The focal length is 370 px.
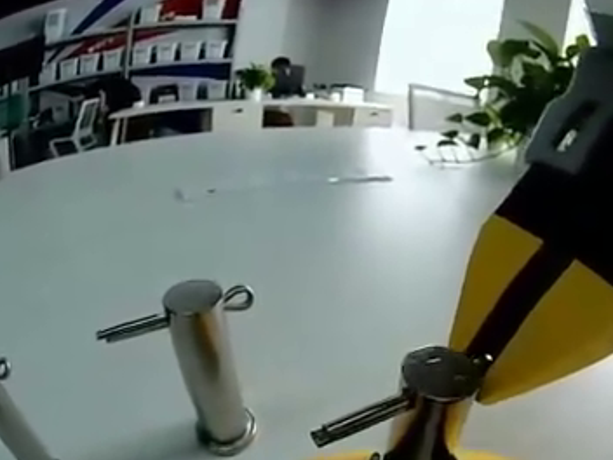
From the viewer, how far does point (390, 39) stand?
12.888 feet

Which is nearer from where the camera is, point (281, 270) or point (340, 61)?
point (281, 270)

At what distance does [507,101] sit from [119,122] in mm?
3008

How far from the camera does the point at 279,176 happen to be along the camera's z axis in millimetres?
505

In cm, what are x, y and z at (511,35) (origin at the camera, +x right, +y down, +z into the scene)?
(147.5, -164.4, 233.3)

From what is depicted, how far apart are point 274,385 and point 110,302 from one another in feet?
0.440

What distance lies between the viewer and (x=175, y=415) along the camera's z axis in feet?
0.453

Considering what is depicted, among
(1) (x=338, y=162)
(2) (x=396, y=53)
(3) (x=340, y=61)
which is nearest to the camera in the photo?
(1) (x=338, y=162)

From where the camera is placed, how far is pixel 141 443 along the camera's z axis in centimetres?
12.3

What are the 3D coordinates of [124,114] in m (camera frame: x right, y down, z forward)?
(-1.538, -0.978, 2.677)

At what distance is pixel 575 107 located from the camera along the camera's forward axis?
9.5cm

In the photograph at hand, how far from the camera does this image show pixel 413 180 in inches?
20.68

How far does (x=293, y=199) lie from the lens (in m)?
0.411

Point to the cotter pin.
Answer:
[354,422]

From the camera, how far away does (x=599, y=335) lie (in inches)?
2.46

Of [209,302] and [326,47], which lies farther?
[326,47]

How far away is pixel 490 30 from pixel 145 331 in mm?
3513

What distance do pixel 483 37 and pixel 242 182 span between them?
3239mm
